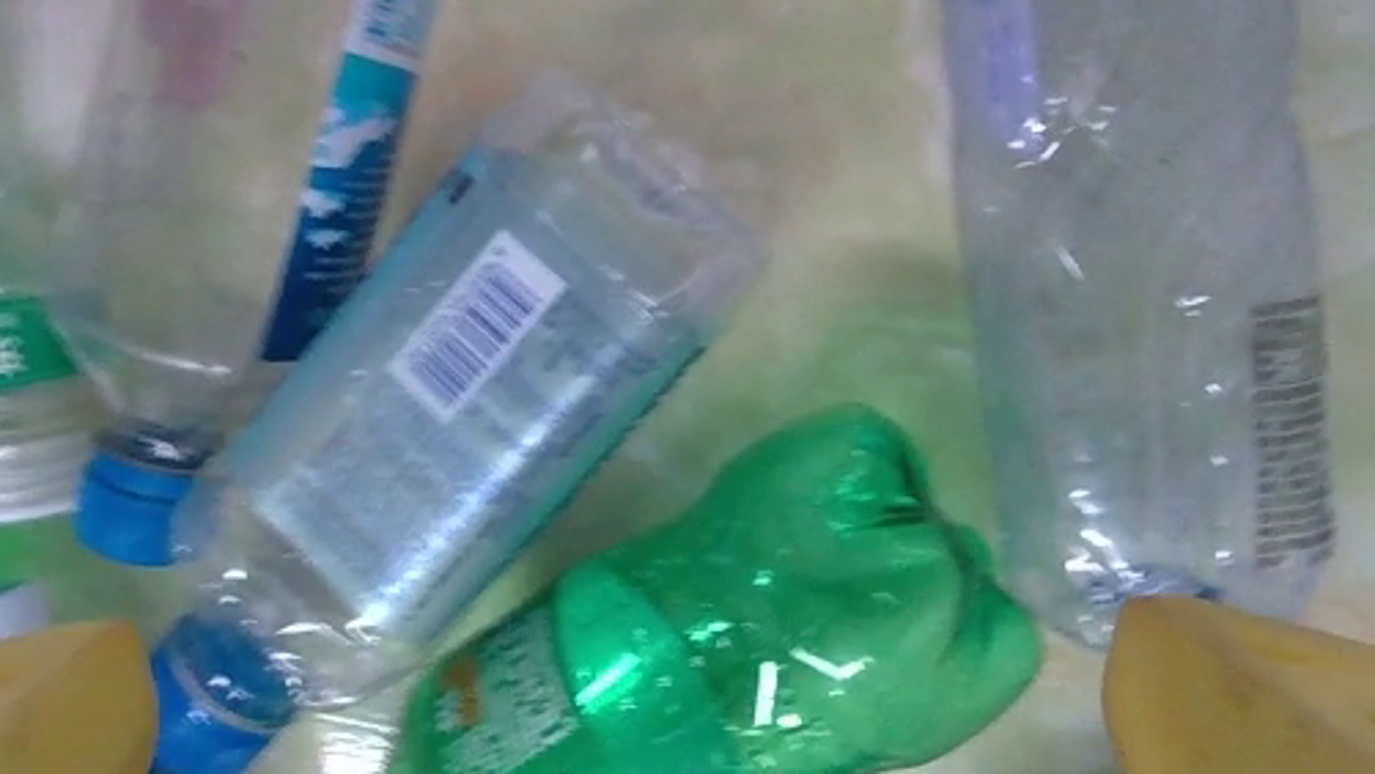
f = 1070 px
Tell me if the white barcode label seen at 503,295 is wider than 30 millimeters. No.
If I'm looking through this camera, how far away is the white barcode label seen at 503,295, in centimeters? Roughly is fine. 18
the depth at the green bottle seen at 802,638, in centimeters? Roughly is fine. 18
